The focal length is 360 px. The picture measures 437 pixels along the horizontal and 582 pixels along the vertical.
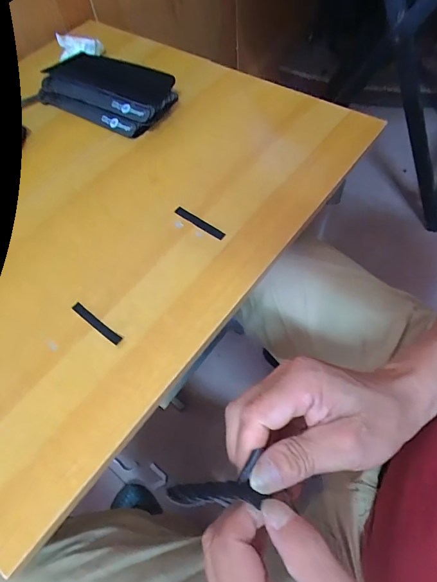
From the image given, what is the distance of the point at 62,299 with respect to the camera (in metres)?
0.367

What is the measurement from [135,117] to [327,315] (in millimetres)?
349

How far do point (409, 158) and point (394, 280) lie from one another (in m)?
0.406

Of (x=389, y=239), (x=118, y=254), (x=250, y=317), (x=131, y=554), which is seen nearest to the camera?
(x=131, y=554)

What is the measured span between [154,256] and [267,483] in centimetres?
25.1

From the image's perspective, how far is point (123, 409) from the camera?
31.0 centimetres

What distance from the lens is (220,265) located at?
0.375 meters

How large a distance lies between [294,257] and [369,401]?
23.0 centimetres

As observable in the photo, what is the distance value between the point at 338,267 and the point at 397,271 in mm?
949

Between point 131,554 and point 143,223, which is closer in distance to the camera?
point 131,554

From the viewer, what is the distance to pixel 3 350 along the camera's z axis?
341mm

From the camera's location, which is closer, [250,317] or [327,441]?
[327,441]

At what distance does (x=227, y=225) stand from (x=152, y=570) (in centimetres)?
32.3

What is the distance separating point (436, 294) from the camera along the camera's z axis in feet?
4.113

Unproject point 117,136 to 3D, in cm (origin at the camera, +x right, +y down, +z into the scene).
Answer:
(-13.7, -21.1, 49.1)

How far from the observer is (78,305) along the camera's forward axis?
36.5cm

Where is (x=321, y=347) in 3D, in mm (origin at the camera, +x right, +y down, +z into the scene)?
(117, 65, 409)

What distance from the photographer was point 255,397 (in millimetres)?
224

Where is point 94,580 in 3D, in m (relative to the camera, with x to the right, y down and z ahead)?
(-0.095, 0.222, 0.276)

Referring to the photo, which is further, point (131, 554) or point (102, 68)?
point (102, 68)

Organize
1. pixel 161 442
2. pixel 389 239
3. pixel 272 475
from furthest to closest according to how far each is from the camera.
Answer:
pixel 389 239, pixel 161 442, pixel 272 475

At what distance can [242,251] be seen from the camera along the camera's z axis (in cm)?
37.9

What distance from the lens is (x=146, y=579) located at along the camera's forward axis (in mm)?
287
